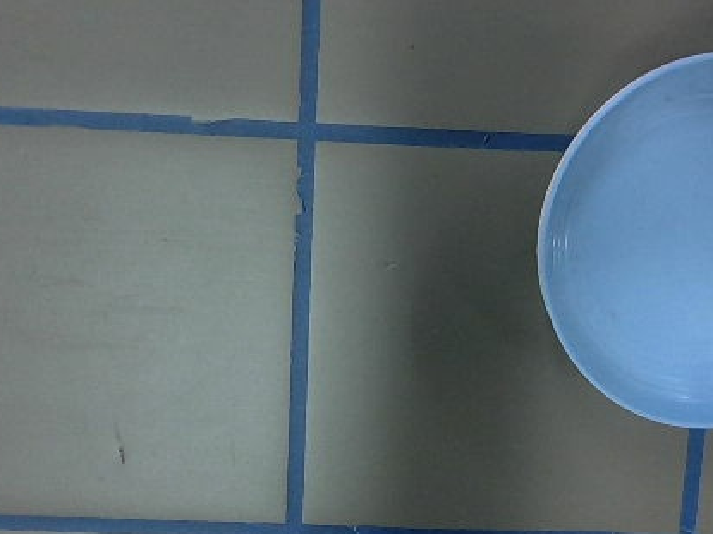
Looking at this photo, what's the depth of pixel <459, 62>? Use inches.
17.5 inches.

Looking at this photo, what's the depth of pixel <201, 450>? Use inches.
19.0 inches.

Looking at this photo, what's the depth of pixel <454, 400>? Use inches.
18.6 inches.

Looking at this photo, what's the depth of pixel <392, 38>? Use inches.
17.5 inches.

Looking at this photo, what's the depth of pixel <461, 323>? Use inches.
18.4 inches.

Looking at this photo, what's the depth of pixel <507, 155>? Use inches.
17.7 inches.

